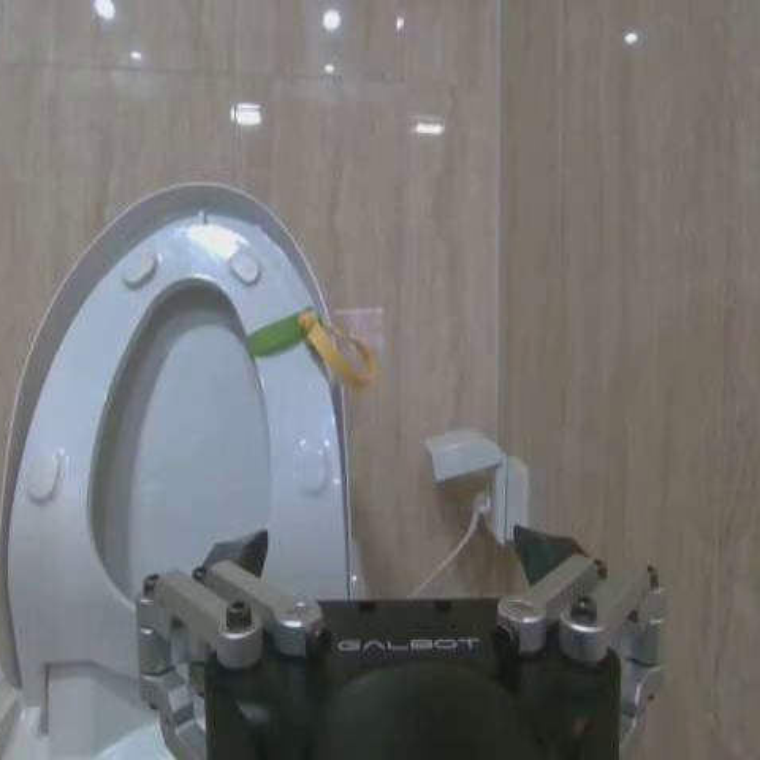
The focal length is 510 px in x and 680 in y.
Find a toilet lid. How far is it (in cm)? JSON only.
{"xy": [159, 444], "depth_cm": 63.2}
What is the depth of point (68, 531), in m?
0.553
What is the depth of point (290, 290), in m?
0.620
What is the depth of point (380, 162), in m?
0.929
